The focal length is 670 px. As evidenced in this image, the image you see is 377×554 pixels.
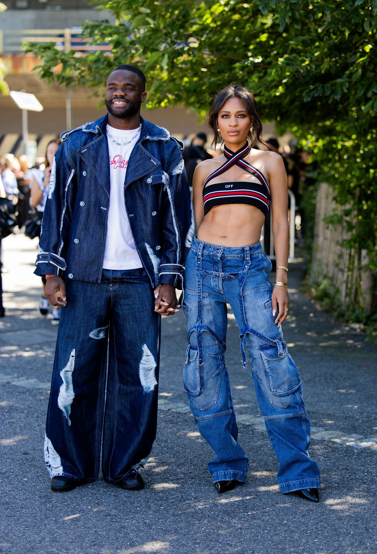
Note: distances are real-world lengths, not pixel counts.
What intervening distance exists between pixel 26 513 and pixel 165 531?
2.22ft

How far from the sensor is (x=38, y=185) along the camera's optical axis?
25.7 feet

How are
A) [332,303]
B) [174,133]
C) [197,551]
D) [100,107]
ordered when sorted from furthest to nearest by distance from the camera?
[174,133], [332,303], [100,107], [197,551]

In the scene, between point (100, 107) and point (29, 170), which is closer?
point (100, 107)

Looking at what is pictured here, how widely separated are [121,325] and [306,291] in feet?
21.9

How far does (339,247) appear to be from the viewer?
8.45 meters

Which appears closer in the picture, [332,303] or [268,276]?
[268,276]

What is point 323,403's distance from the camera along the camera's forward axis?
490 cm

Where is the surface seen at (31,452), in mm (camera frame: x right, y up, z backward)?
(-911, -1018, -3924)

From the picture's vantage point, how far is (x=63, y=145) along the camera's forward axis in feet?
10.8

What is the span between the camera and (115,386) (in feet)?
11.4

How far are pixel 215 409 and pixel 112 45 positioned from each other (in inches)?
159

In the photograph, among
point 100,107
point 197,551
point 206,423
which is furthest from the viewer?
point 100,107

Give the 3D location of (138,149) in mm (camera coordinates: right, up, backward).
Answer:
(-243, 620, -3289)

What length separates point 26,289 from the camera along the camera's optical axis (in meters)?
10.3

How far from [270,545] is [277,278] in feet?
3.94

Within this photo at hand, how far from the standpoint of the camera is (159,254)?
3.36 m

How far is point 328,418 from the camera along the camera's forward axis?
457cm

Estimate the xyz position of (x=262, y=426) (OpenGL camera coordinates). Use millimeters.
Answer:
(479, -968, -4379)

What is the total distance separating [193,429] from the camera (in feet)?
14.2

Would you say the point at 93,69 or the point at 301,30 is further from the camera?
the point at 93,69

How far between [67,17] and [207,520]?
4223 centimetres

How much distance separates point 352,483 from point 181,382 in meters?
2.26
